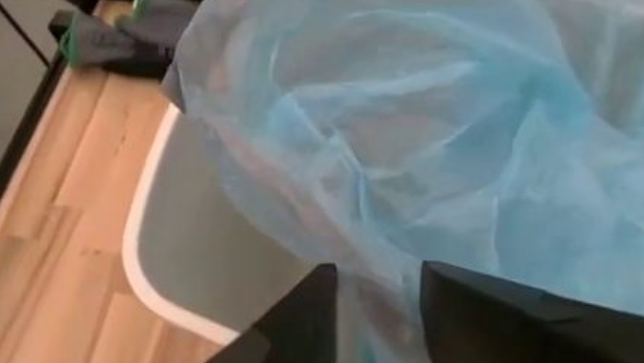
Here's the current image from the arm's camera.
the spot at 55,134 vs the spot at 504,334 depth delta: 44.8 cm
viewer distance to the spot at 634,34: 19.9 cm
the spot at 121,346 vs the spot at 172,124 farther: The spot at 121,346
the spot at 86,206 distance from lens: 48.2 cm
